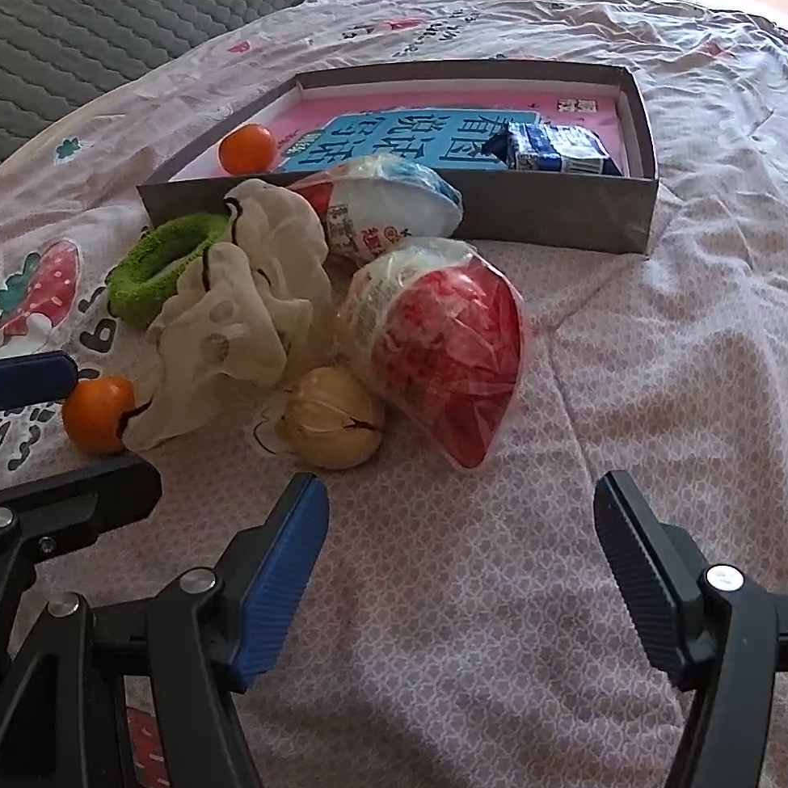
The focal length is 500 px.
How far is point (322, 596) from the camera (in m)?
0.12
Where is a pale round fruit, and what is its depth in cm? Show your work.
Pixel: (333, 420)
Edge pixels: (294, 385), (366, 461)
Apparent size = sqrt((366 - 294)**2 + (461 - 385)**2) = 105 px
True size ~ 3.3 cm
Distance = focal length * true size / apparent size = 500 * 3.3 / 105 = 15.7 cm
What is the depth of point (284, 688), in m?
0.10
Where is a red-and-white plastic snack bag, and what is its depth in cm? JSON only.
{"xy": [446, 343], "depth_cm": 12.5}
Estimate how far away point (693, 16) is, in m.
0.66
